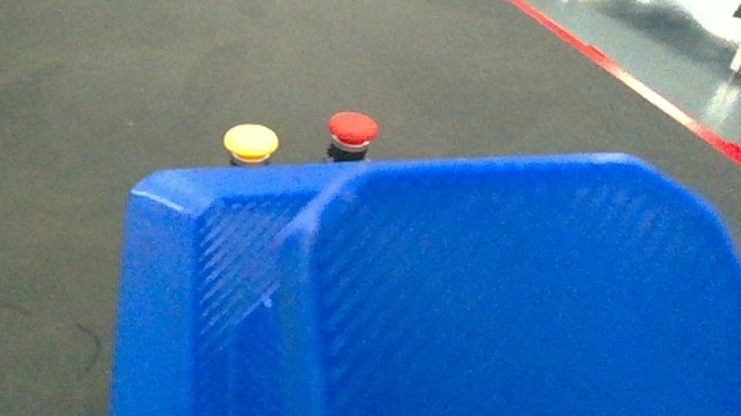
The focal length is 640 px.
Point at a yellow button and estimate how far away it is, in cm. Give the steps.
Pixel: (252, 143)
Endpoints: (224, 143), (277, 143)
Span in pixels = 277 − 224 = 53 px
Physical span ≈ 3.9 cm
Distance = focal length × physical span ÷ span in pixels = 640 × 3.9 ÷ 53 = 47.1 cm
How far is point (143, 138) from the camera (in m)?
0.61
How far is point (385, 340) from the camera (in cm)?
7.4
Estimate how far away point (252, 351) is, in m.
0.09
